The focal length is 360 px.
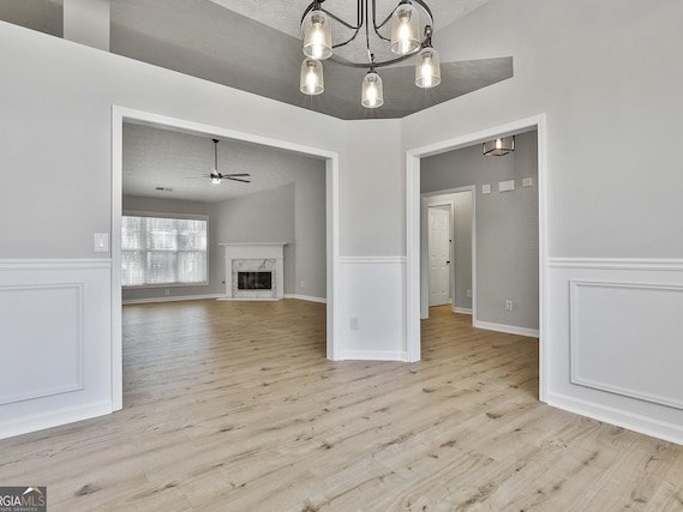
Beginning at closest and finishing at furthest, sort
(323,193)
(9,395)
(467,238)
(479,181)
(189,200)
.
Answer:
(9,395) < (479,181) < (467,238) < (323,193) < (189,200)

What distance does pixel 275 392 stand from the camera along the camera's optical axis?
112 inches

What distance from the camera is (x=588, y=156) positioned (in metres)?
2.38

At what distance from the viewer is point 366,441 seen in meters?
2.06

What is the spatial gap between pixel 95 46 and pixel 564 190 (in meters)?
3.80

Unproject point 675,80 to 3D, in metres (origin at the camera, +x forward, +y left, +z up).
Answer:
(2.01, -1.91, 1.00)

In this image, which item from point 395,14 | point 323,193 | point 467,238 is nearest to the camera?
point 395,14

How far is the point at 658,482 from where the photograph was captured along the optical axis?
1.64m

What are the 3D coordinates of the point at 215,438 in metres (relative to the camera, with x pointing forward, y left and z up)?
(2.15, 0.73, -1.07)

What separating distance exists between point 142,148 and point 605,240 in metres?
6.06

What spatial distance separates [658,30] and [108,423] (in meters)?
4.14

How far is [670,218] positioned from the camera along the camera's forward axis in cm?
203

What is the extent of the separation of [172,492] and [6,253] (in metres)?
1.75

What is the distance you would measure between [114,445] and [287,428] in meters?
0.96

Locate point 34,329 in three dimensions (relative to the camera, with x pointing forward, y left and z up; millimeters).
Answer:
(2329, 1903, -455)

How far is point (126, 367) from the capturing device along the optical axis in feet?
11.8

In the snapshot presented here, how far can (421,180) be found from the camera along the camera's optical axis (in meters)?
6.07

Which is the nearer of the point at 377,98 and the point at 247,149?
the point at 377,98

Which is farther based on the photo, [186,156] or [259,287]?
[259,287]

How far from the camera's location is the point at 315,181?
8410 millimetres

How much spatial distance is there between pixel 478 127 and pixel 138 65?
263 cm

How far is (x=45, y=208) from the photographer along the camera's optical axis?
235 cm

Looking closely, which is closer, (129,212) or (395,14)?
(395,14)
